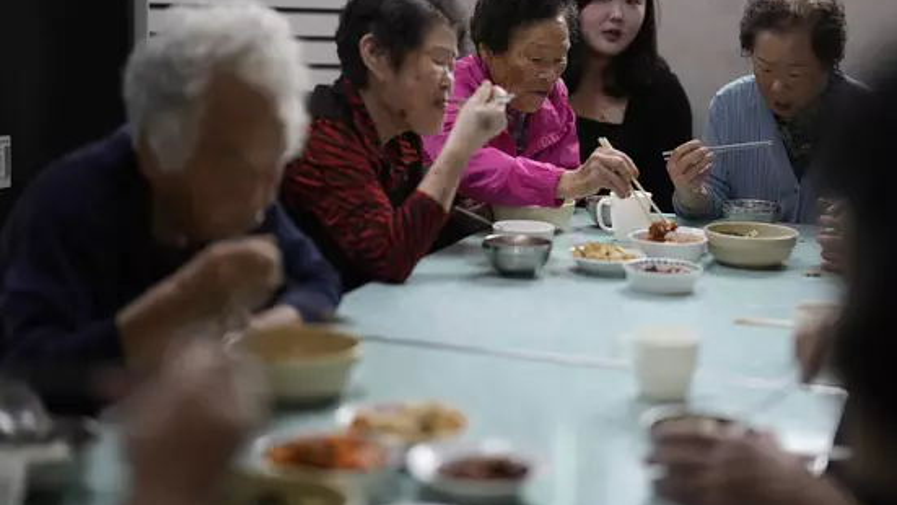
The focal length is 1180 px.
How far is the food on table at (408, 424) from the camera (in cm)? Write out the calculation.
Endpoints: (350, 426), (466, 419)
Real span ≈ 14.6 cm
Span in pixels = √((466 − 350)² + (426 − 419)²) = 116 px
Depth = focal length × real span ÷ span in pixels = 1180 × 14.6 ÷ 116 = 148.5 cm
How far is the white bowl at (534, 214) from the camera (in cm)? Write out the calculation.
Endpoints: (494, 218), (574, 211)
Real span ≈ 20.8 cm
Span in pixels = √((574 − 494)² + (218 − 211)²) = 80 px
Depth = focal length × real span ÷ span in pixels = 1180 × 20.8 ÷ 80 = 306.8 cm
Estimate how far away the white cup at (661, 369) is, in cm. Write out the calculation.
Endpoints: (665, 327), (665, 401)
Real span ≈ 10.8 cm
Span in pixels = 401 − 327 = 74 px
Depth = focal length × real span ÷ span in pixels = 1180 × 10.8 ÷ 74 = 172.2 cm
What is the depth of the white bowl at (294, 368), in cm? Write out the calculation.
Endpoints: (234, 345), (354, 334)
Real span ≈ 16.7 cm
Span in pixels = √((354 − 234)² + (345 − 334)²) = 121 px
Depth = focal length × real span ÷ span in pixels = 1180 × 16.7 ÷ 121 = 162.9 cm
